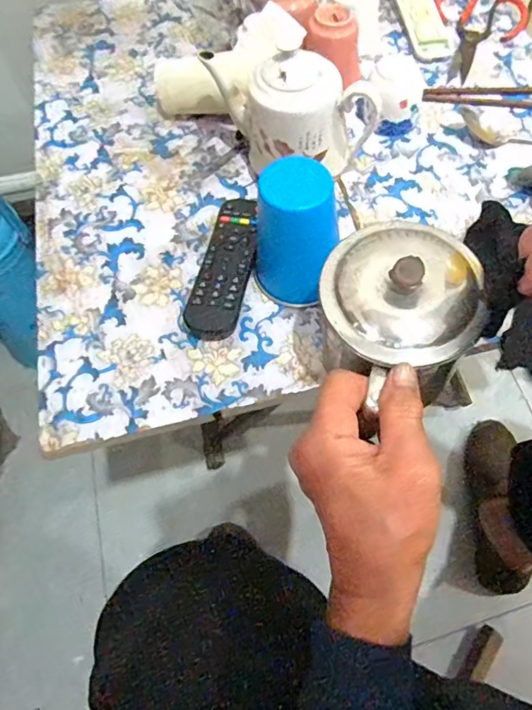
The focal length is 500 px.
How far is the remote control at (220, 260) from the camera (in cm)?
44.8
